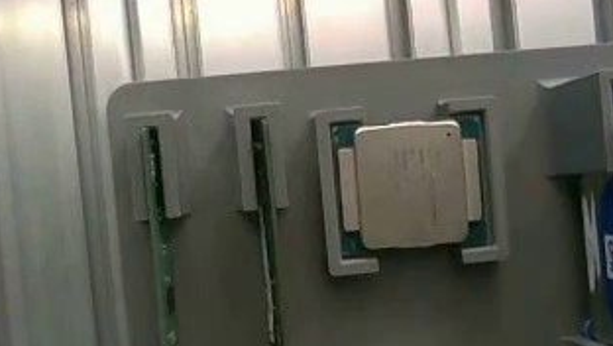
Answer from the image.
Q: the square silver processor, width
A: 37 millimetres
